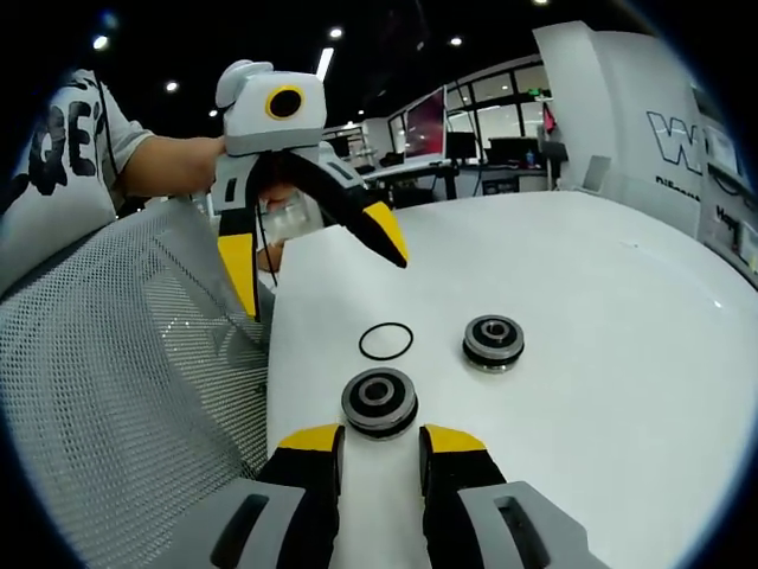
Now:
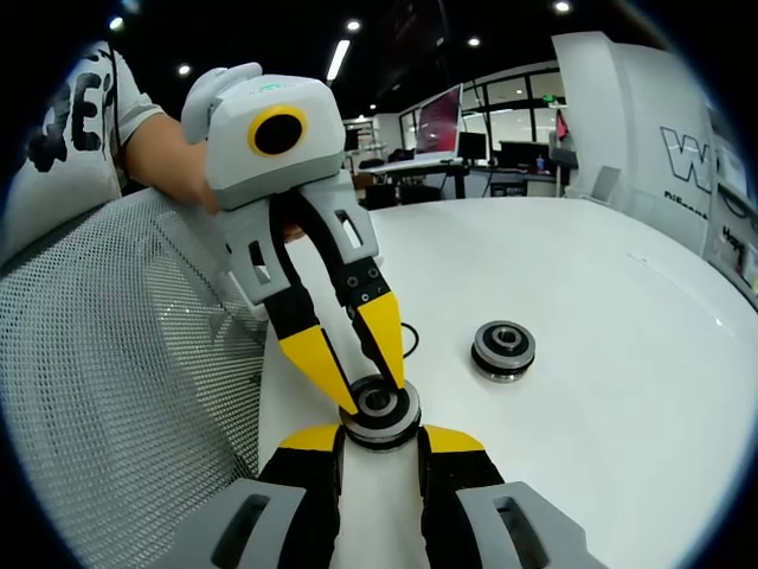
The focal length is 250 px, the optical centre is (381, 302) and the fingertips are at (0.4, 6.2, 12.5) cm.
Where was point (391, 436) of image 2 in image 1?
[390, 423]
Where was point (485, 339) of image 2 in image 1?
[474, 333]
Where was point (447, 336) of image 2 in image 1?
[438, 331]
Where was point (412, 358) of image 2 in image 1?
[408, 355]
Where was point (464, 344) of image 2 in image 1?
[455, 338]
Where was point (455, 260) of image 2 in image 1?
[446, 259]
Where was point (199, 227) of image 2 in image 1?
[199, 242]
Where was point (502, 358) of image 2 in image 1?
[492, 350]
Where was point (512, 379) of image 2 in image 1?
[503, 370]
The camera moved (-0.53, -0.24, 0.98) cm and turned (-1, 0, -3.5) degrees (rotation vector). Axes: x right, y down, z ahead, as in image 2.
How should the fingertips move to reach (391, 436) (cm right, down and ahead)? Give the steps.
Match in image 1: (390, 423)
Lens distortion: too large to triangulate
Depth by eye ≈ 10.6 cm
Right of the camera ≈ 0.4 cm
Down from the camera ≈ 6.3 cm
Offset = (right, down, depth) − fingertips = (0.4, 6.3, 10.6) − (0.4, 6.2, 12.5) = (0.0, 0.1, -1.9) cm
Between the fingers? yes
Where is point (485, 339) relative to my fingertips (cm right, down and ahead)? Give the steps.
Match in image 1: (474, 333)
Lens distortion: too large to triangulate
Depth by eye ≈ 14.9 cm
Right of the camera ≈ 6.6 cm
Down from the camera ≈ 2.3 cm
Offset = (right, down, depth) − fingertips = (6.6, 2.3, 14.9) − (0.4, 6.2, 12.5) = (6.2, -3.9, 2.4) cm
Between the fingers? no
